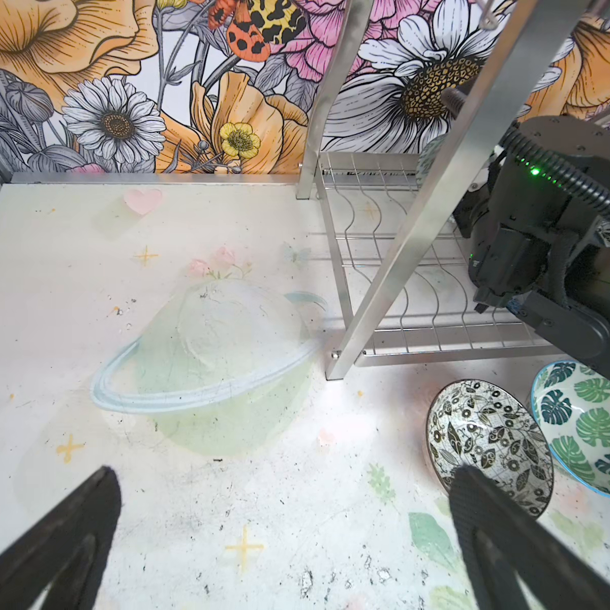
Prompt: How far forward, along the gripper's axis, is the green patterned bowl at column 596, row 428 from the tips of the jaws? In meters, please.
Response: About 0.205 m, forward only.

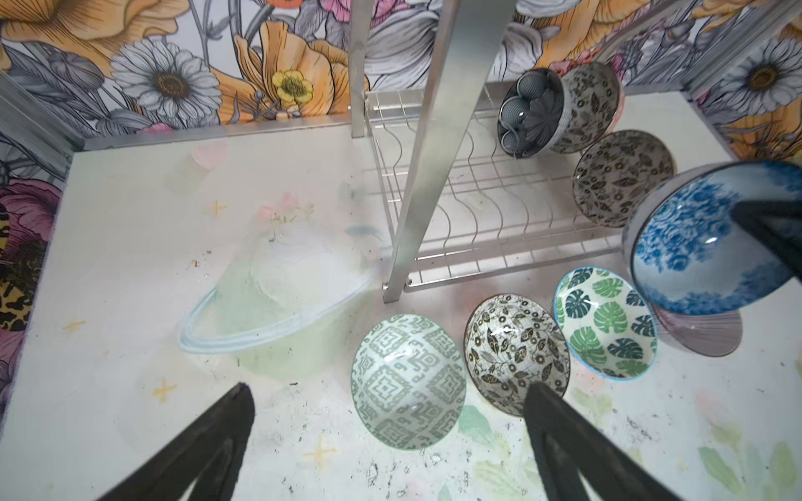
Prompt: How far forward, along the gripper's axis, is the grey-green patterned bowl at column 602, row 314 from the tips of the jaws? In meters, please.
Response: About 0.229 m, forward only.

